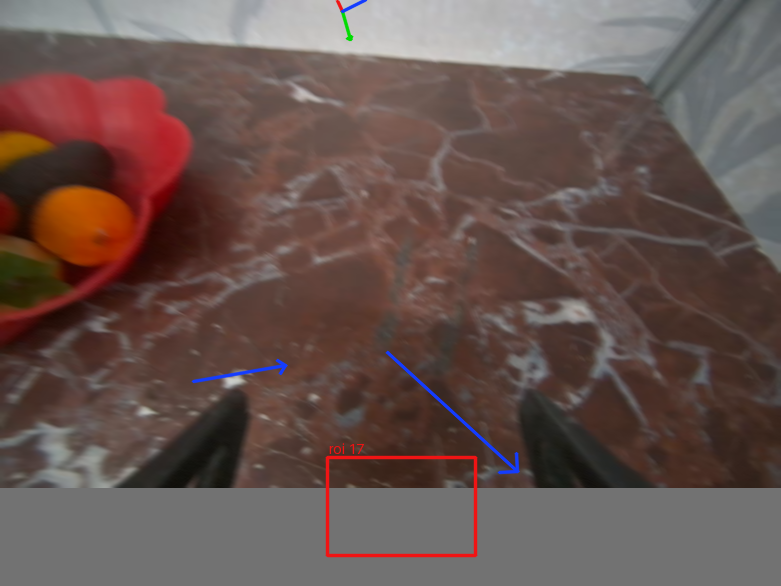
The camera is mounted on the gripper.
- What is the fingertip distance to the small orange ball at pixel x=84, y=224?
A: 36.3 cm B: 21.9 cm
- B
